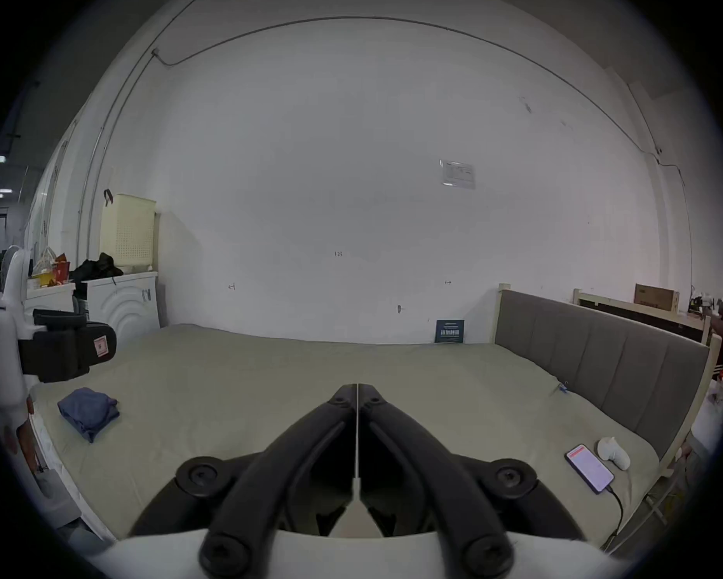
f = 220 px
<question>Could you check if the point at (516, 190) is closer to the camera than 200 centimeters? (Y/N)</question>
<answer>Y</answer>
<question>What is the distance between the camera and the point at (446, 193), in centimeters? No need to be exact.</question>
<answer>111 centimeters</answer>
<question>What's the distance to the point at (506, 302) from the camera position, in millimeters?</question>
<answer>1033 millimeters</answer>
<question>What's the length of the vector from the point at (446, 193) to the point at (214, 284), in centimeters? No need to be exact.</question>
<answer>147 centimeters</answer>
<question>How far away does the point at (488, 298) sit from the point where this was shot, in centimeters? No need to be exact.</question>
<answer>116 centimeters</answer>
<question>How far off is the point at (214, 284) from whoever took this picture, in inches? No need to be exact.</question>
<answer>46 inches</answer>
